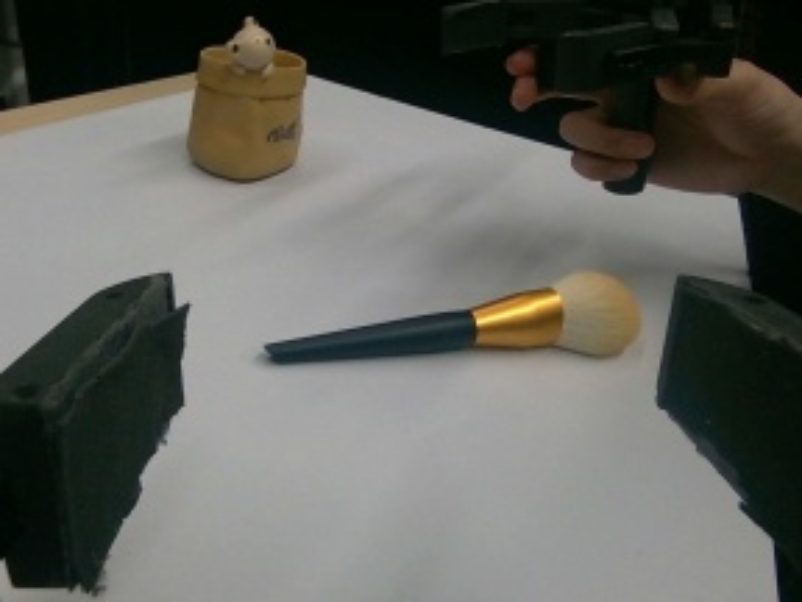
In physical terms, which is narrower: the gold ferrule at (x=522, y=319) or the tan holder at (x=246, y=107)?
gold ferrule

To put the tan holder at (x=246, y=107) where the gold ferrule at (x=522, y=319) is, should it go right or left in the photo?
right

From the camera's view, compared with the tan holder at (x=246, y=107), is the brush handle at (x=430, y=333) right or left?
right

